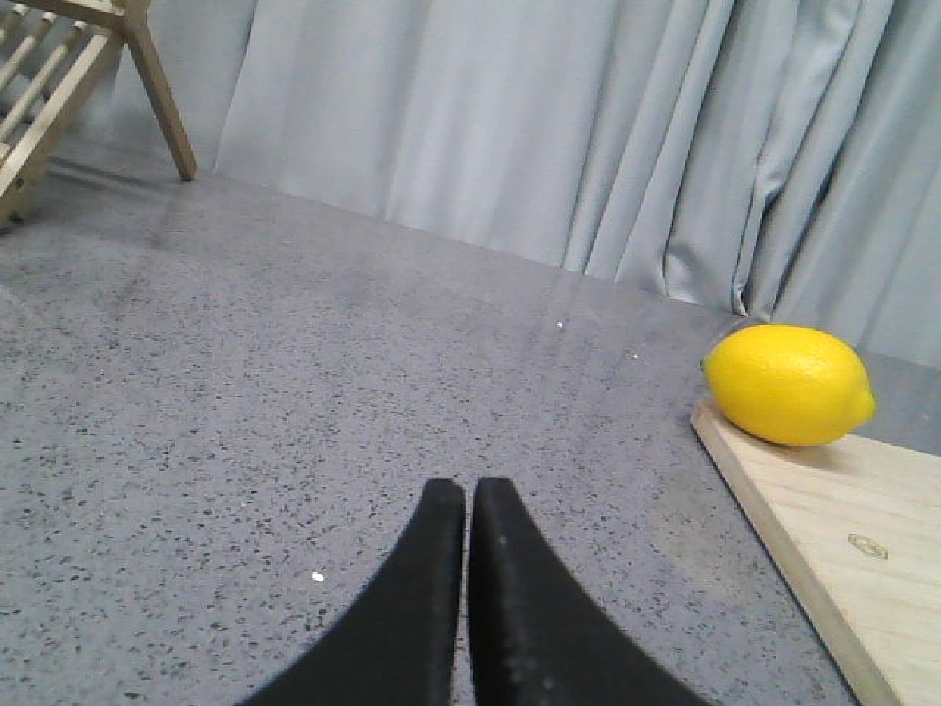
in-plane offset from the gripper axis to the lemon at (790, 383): Right by 17.1 centimeters, down by 9.1 centimeters
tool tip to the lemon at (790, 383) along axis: 24.7 centimeters
